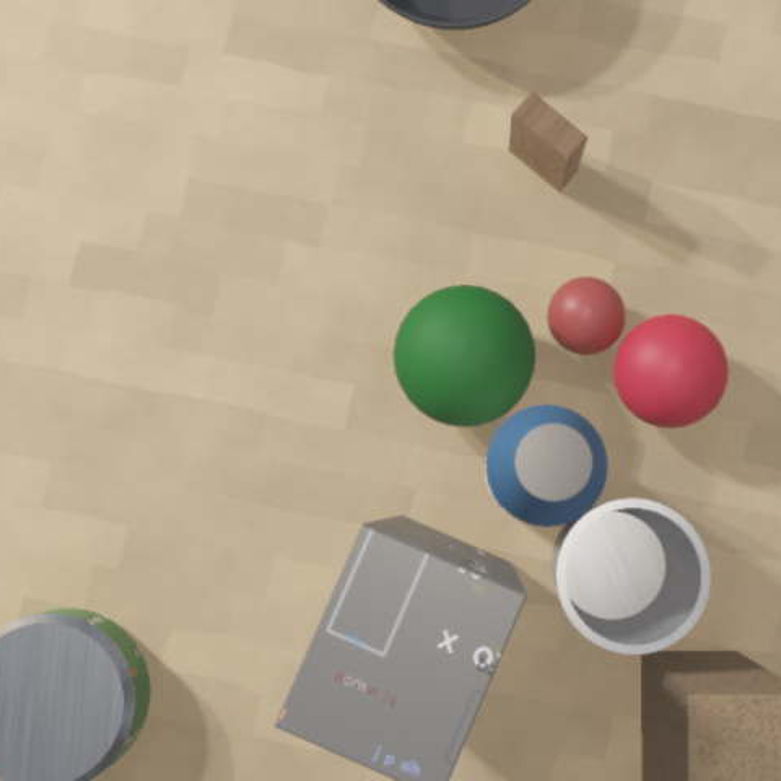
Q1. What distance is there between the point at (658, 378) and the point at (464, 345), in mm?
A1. 94

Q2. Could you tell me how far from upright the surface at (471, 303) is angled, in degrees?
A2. 49

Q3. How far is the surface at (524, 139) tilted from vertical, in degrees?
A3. 0

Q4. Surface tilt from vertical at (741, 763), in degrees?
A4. 90

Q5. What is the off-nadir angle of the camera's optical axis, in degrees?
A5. 7

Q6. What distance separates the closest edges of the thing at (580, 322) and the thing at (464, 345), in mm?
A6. 13

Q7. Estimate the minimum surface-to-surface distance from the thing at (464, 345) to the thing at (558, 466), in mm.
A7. 5

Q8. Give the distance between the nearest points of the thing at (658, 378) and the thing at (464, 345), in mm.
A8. 40

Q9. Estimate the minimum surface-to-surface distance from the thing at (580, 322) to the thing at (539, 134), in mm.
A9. 50

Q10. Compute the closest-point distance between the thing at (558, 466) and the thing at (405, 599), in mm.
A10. 22

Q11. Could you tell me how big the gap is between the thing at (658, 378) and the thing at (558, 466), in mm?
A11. 28

